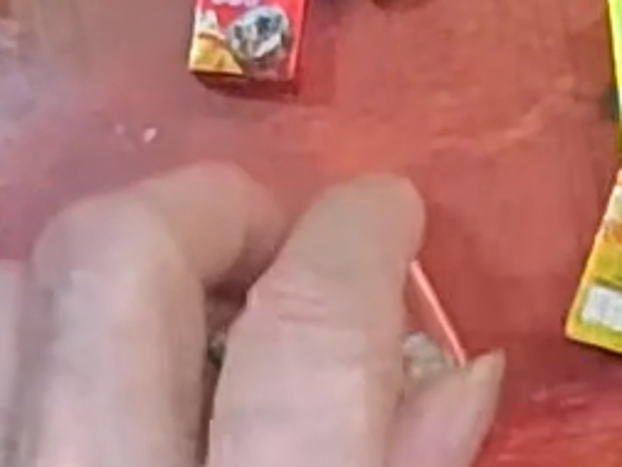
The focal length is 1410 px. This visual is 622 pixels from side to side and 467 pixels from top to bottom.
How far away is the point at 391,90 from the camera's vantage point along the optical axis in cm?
21.8

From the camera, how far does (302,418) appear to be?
160 millimetres

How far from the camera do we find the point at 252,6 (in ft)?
0.71

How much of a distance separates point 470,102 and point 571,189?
0.02 meters

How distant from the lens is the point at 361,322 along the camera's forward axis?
6.71 inches

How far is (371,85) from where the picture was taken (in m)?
0.22

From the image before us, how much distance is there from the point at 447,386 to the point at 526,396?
0.02 metres

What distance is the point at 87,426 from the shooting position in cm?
16.1

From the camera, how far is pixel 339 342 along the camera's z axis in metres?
0.17

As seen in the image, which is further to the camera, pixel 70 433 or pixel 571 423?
pixel 571 423

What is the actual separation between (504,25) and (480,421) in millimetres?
62

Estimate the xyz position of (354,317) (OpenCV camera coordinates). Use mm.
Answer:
(5, 10, 170)

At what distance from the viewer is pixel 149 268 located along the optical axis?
6.67 inches

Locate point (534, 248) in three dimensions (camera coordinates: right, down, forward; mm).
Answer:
(34, 2, 212)

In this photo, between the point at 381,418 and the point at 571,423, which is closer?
the point at 381,418

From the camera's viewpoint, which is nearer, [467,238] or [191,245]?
[191,245]

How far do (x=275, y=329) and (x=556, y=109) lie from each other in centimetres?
6.9

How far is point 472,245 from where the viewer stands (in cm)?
21.3

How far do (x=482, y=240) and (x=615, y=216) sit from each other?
0.02m

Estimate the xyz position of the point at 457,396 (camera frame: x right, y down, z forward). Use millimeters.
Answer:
(20, 23, 195)

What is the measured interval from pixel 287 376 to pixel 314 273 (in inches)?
0.64
